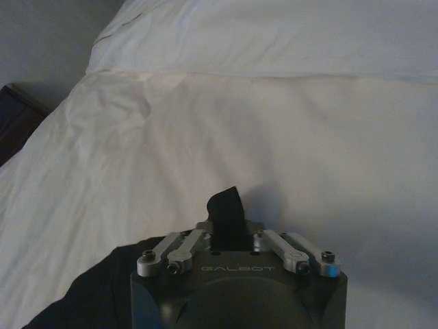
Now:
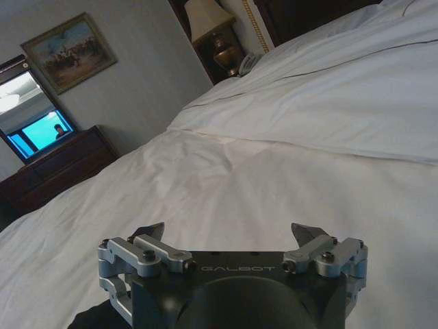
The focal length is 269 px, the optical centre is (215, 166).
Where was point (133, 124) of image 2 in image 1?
[52, 72]
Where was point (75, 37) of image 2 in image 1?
out of view
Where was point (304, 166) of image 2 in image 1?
[219, 101]
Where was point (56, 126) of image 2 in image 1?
out of view
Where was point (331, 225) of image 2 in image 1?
[252, 183]
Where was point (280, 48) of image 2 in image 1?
out of view
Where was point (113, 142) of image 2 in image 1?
[38, 99]
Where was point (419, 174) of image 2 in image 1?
[342, 92]
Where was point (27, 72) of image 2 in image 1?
out of view
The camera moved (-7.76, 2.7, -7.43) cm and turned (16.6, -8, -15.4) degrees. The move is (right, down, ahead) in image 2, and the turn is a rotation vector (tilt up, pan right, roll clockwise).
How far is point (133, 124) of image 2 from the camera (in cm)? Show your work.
Match in image 1: (52, 72)
Lens distortion: small
With the camera's turn undone = (52, 72) rotated by (-16.6, 8, 15.4) degrees = (125, 126)
Parallax in x = 125 − 133 = -8 px, too small to triangulate
Estimated depth ≈ 333.0 cm
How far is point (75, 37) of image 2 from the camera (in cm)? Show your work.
Match in image 1: out of view, so can't triangulate
Estimated depth ≈ 297.2 cm
